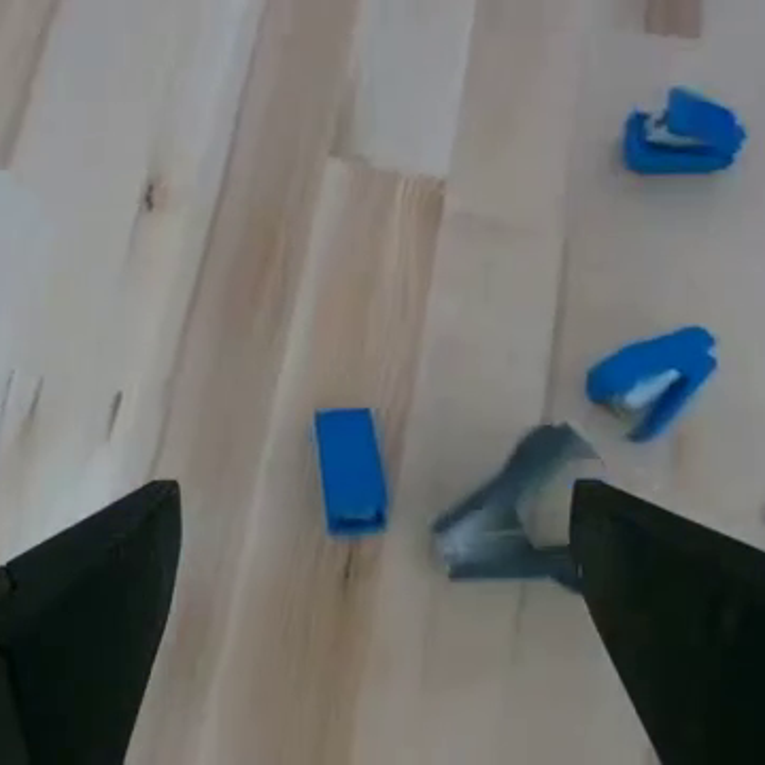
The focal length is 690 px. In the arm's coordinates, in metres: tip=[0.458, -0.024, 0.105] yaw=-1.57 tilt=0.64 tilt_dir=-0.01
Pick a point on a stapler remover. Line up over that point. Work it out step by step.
Stapler remover: pixel (506, 508)
Spot straight below the gripper: (346, 552)
Gap right in the image ≈ 0.047 m
Gap up in the image ≈ 0.011 m
Image right, in the arm's axes = (cos(yaw), sin(yaw)) = (cos(-1.57), sin(-1.57)) = (0.001, -1.000)
Image up, in the arm's axes = (-sin(yaw), cos(yaw)) = (1.000, 0.001)
Move = gap right × image right + gap up × image up = 0.047 × (0.001, -1.000) + 0.011 × (1.000, 0.001) = (0.011, -0.047) m
Target = tip + move = (0.458, -0.024) + (0.011, -0.047) = (0.469, -0.071) m
Distance to move = √(0.011² + (-0.047)²) = 0.048 m
Lined up to begin with (within 0.02 m)? 0.048 ≥ 0.02, so no
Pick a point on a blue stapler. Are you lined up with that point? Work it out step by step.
Blue stapler: pixel (349, 468)
Spot straight below the gripper: (346, 552)
Gap right in the image ≈ 0.000 m
Gap up in the image ≈ 0.022 m
Image right, in the arm's axes = (cos(yaw), sin(yaw)) = (cos(-1.57), sin(-1.57)) = (0.001, -1.000)
Image up, in the arm's axes = (-sin(yaw), cos(yaw)) = (1.000, 0.001)
Move = gap right × image right + gap up × image up = 0.000 × (0.001, -1.000) + 0.022 × (1.000, 0.001) = (0.022, 0.000) m
Target = tip + move = (0.458, -0.024) + (0.022, 0.000) = (0.480, -0.024) m
Distance to move = √(0.022² + 0.000²) = 0.022 m
Lined up (within 0.02 m)? 0.022 ≥ 0.02, so no
